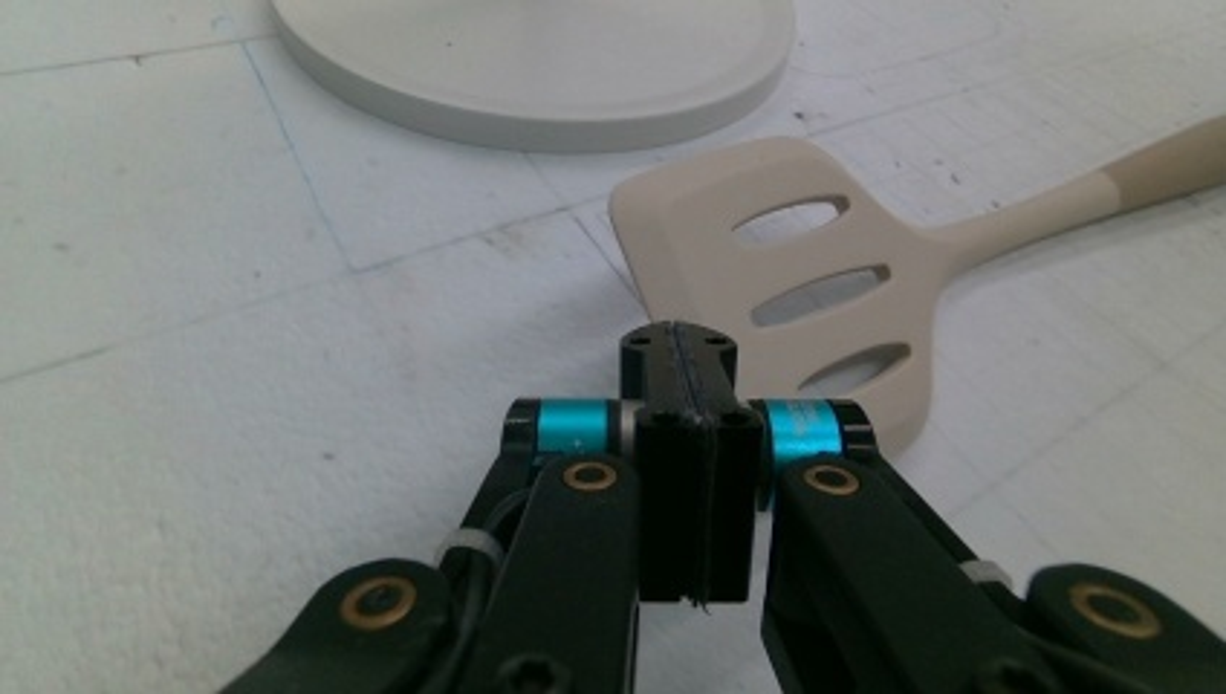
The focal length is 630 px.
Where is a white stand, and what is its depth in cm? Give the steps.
Pixel: (547, 76)
Edges: (313, 76), (779, 76)
Size in the image = 779 − 313 = 466 px
Actual size ≈ 16.7 cm
Depth = focal length × actual size / size in the image = 630 × 16.7 / 466 = 22.6 cm
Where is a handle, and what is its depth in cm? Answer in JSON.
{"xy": [1178, 166], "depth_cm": 21.9}
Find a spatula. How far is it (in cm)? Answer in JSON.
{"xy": [709, 276], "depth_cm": 15.7}
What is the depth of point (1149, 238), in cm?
21.3
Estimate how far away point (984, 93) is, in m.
0.263
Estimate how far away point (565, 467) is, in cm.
7.5
